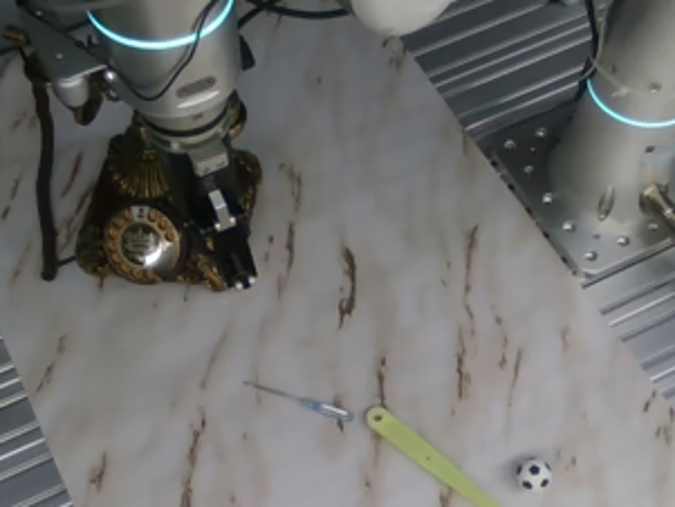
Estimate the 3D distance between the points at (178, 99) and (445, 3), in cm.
20.2
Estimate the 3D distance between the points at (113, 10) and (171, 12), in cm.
3.8
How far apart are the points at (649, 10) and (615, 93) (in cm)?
11.1
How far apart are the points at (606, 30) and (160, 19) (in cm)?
53.6
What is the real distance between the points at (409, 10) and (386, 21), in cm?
1.5
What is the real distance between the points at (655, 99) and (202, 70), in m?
0.527
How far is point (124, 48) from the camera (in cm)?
70.1
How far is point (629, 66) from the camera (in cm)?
102.9
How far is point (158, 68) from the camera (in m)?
0.706
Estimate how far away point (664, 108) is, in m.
1.064
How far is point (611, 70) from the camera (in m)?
1.053
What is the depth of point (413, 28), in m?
0.668
